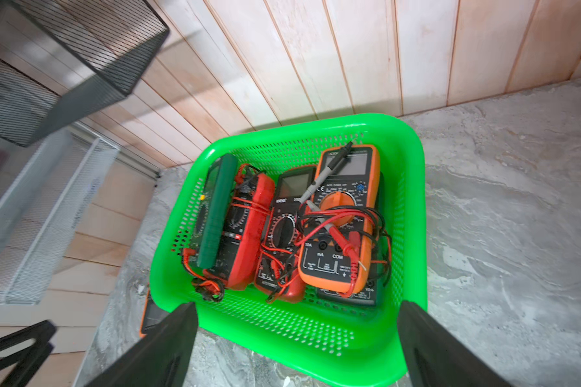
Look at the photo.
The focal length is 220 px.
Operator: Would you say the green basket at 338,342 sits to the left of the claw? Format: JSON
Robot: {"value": false}
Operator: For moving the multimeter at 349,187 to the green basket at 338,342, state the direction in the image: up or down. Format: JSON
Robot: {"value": "down"}
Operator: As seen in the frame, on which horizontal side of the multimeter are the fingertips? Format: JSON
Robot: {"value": "left"}
